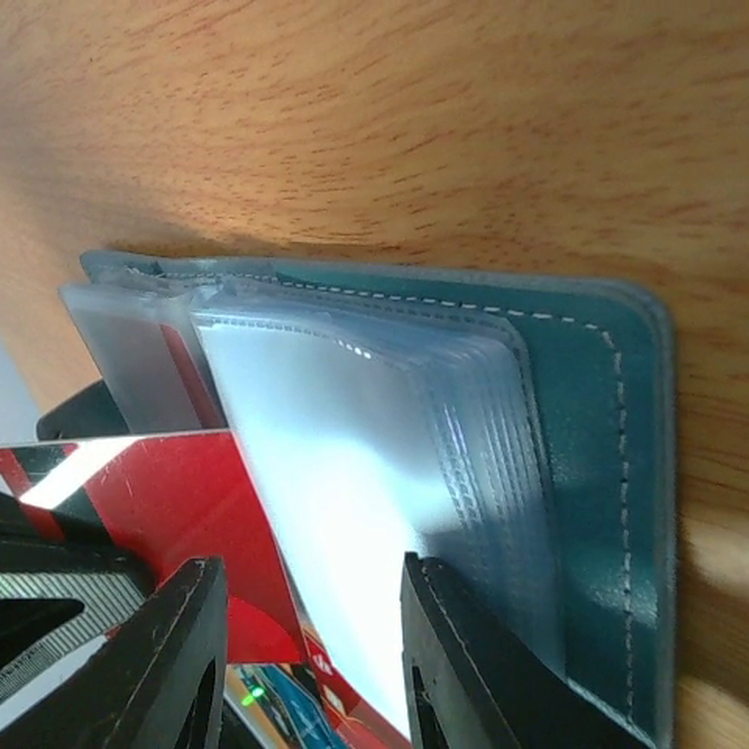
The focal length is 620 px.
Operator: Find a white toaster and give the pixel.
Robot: not in view
